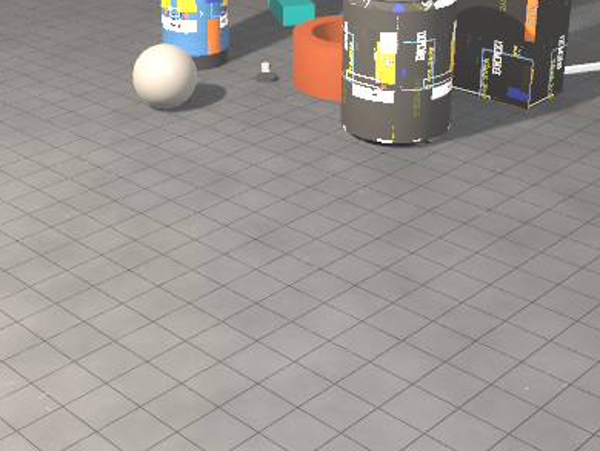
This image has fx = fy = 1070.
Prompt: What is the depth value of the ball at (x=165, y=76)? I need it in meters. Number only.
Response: 0.902

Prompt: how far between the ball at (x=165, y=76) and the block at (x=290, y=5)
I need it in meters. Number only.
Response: 0.296

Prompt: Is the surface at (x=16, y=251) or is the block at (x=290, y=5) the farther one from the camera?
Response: block at (x=290, y=5)

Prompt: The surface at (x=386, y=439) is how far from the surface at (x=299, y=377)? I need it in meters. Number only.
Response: 0.065

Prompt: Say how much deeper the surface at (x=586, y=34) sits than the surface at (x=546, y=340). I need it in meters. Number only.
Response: 0.506

